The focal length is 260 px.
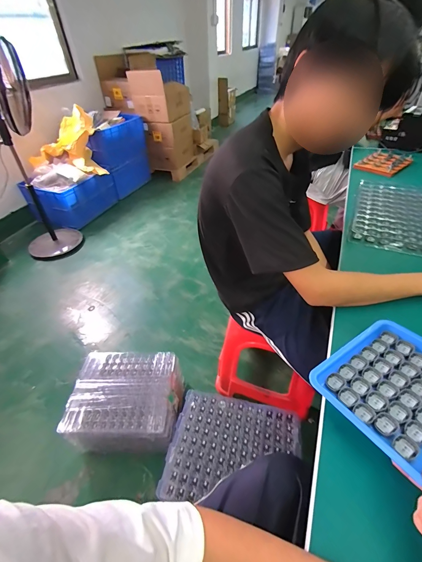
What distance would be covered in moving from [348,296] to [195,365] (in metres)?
0.91

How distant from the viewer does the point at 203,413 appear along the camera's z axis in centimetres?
86.4

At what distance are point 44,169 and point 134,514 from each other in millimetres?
2310

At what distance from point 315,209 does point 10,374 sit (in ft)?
5.95

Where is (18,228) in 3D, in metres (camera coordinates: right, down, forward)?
(-1.537, -0.424, 2.060)

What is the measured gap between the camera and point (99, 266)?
1744 millimetres

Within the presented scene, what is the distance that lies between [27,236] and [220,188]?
2186 mm

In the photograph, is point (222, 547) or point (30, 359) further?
point (30, 359)

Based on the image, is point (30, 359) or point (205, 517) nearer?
point (205, 517)

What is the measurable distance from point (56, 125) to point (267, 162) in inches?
94.42

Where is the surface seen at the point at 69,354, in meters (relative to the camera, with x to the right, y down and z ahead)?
(-0.704, 0.365, 1.300)

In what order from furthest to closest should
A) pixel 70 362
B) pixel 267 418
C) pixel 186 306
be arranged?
pixel 186 306 → pixel 70 362 → pixel 267 418

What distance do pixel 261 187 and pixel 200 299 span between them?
1.10 metres

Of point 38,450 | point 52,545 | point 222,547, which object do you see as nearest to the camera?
point 52,545

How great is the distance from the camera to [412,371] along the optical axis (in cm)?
40.9

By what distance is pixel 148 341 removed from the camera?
1338 millimetres

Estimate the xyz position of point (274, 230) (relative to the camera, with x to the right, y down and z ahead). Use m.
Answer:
(0.128, -0.102, 0.527)

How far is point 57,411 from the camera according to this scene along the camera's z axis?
1.11 m

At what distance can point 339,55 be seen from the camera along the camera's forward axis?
0.43 meters

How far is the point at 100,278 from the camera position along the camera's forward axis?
1723 mm

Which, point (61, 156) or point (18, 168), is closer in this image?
point (18, 168)

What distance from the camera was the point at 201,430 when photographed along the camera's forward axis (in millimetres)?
832

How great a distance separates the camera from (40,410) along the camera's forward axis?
3.650 ft
